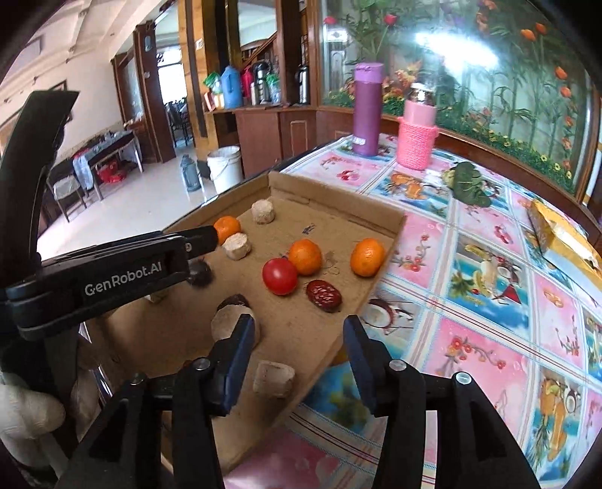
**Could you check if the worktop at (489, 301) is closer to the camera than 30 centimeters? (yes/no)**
yes

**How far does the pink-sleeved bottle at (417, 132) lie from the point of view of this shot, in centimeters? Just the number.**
35.6

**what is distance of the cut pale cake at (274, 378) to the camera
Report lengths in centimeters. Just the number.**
12.8

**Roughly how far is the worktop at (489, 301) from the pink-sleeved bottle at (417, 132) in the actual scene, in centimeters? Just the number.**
34.3

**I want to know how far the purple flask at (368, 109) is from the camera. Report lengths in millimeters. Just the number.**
393

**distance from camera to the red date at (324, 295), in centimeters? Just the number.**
18.0

